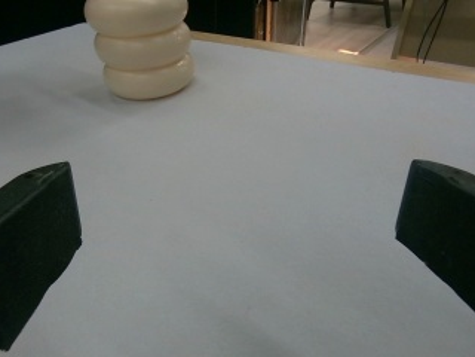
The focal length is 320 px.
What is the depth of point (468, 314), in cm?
14.4
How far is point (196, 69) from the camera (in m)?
0.415
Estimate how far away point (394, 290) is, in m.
0.155
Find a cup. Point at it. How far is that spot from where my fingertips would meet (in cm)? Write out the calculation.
Where the fingertips would meet: at (240, 197), depth ≈ 11.2 cm
Cup: at (140, 48), depth ≈ 31.0 cm
Forward = object depth - fingertip depth = 31.0 - 11.2 = 19.8 cm
Right of the fingertips ≈ -8.1 cm
Down from the fingertips ≈ -13.1 cm
Distance = sqrt(forward^2 + right^2 + down^2) = sqrt(19.8^2 + (-8.1)^2 + (-13.1)^2) = 25.1 cm
